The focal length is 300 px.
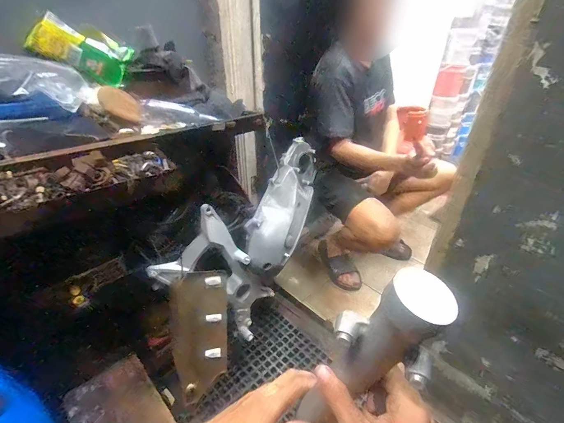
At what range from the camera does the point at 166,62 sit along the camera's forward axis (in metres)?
0.763

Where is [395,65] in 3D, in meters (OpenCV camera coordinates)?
(0.730, -0.942, 1.927)

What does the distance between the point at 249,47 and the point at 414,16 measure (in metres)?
1.322

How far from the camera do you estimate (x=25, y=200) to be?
1.446ft

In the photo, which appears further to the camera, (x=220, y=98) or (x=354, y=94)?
(x=354, y=94)

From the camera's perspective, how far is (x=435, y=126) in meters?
2.014

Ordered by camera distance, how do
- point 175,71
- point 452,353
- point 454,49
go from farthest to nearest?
point 454,49 > point 175,71 > point 452,353

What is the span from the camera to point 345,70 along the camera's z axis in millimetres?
928

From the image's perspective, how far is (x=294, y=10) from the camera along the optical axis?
943mm

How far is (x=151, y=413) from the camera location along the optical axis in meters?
0.662

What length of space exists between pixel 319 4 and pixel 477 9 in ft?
4.007

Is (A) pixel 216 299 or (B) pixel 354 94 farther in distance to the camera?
(B) pixel 354 94

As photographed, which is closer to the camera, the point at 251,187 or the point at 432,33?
the point at 251,187

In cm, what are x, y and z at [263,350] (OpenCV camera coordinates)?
(-6.1, 45.2, 97.1)

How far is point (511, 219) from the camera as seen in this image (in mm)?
526

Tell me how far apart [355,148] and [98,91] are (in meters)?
0.741

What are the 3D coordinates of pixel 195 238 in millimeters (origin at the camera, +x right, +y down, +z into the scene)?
(-223, 69, 767)

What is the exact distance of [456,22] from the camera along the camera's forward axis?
5.517 feet

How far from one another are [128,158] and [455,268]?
693 mm

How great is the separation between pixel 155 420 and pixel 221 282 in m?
0.321

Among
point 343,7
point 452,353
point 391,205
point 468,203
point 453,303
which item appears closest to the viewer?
point 453,303

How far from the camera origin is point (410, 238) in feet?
4.954

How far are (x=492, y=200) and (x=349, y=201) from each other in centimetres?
61.1
